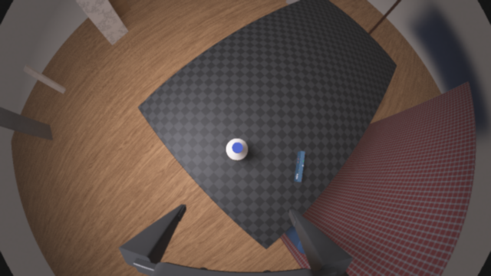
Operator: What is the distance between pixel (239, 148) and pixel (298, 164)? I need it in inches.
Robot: 10 inches
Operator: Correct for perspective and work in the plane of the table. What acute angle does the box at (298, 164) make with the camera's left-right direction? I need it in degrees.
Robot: 81°
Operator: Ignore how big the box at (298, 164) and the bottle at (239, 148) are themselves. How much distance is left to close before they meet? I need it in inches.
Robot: 8 inches
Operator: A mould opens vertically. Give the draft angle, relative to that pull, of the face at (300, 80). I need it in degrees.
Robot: 90°
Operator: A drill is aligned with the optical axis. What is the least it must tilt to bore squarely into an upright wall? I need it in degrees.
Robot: 79°
